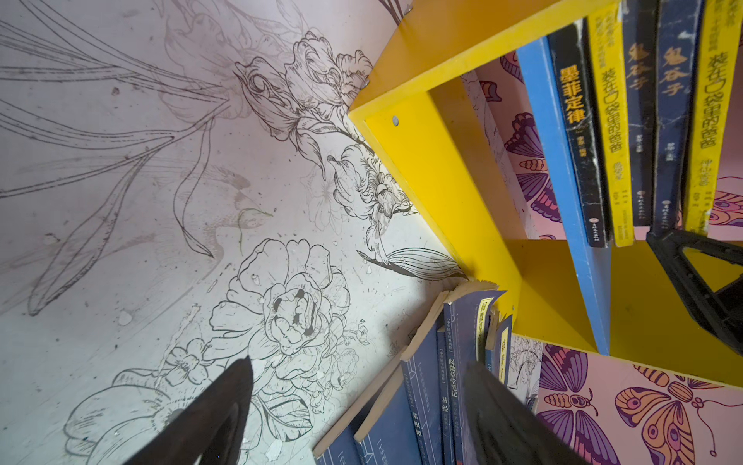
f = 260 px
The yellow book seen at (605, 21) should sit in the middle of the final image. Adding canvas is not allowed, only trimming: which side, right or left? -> left
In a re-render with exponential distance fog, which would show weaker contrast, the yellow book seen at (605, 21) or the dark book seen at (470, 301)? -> the dark book
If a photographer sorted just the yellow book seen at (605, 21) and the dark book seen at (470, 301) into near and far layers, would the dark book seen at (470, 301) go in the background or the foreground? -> the background
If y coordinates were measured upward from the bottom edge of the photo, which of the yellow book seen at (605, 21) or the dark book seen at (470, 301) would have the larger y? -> the yellow book
